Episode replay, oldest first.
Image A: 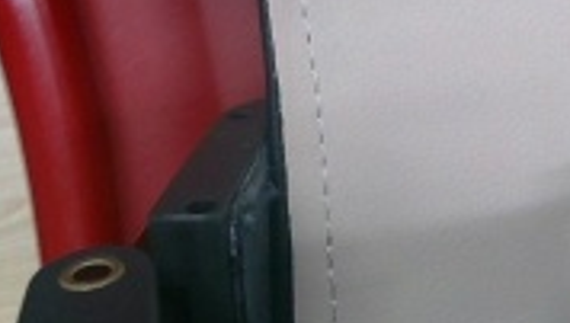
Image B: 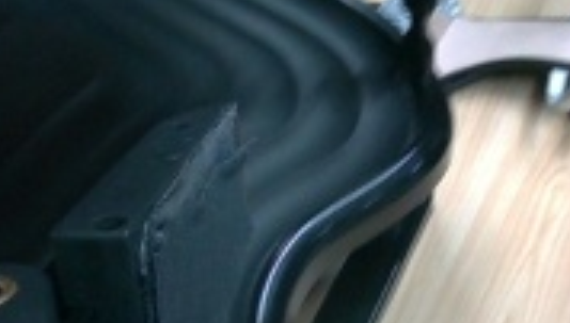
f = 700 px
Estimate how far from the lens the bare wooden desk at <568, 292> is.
Close to 13.9 inches.
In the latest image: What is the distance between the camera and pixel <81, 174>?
Depth: 10.4 inches.
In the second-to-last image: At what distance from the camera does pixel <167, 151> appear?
The depth is 4.4 inches.
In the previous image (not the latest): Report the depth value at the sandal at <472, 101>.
Estimated at 3.1 inches.
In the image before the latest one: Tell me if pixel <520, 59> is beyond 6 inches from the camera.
No.
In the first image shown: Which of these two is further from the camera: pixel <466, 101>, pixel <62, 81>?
Probably pixel <62, 81>.
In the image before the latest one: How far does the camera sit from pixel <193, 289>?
The depth is 3.0 inches.
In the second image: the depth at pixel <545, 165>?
16.2 inches, roughly.
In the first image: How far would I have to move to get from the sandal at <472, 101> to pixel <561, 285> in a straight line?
1.0 inches
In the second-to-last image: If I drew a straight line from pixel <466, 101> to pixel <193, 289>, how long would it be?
The distance is about 1.4 inches.
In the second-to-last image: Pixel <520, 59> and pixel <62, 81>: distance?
Somewhere around 2.7 inches.
